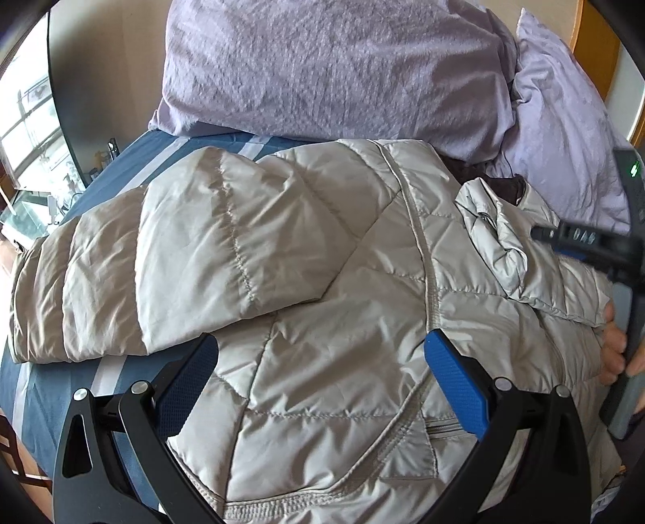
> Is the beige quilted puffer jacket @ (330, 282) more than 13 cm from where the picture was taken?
yes
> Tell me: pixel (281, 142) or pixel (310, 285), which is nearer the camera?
pixel (310, 285)
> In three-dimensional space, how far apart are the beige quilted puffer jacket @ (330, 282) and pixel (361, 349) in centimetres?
5.6
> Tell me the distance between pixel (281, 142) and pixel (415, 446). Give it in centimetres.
37.9
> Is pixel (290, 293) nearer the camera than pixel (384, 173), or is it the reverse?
pixel (290, 293)
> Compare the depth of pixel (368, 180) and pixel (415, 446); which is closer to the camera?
pixel (415, 446)
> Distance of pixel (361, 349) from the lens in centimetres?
16.1
